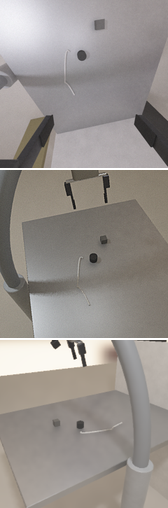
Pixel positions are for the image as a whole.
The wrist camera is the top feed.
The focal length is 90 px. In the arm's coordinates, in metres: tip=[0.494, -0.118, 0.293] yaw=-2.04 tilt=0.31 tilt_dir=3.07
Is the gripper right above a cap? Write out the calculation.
Cap: at (81, 55)
Spot straight below the gripper: (78, 55)
Error right in the image ≈ 0.013 m
Error up in the image ≈ -0.001 m
Image right, in the arm's axes = (cos(yaw), sin(yaw)) = (cos(-2.04), sin(-2.04)) = (-0.452, -0.892)
Image up, in the arm's axes = (-sin(yaw), cos(yaw)) = (0.892, -0.452)
Move = error right × image right + error up × image up = 0.013 × (-0.452, -0.892) + (-0.001) × (0.892, -0.452) = (-0.007, -0.011) m
New position = tip + move = (0.494, -0.118) + (-0.007, -0.011) = (0.487, -0.129) m
Length of the move = √((-0.007)² + (-0.011)²) = 0.013 m
Lined up (within 0.02 m)? 0.013 < 0.02, so yes
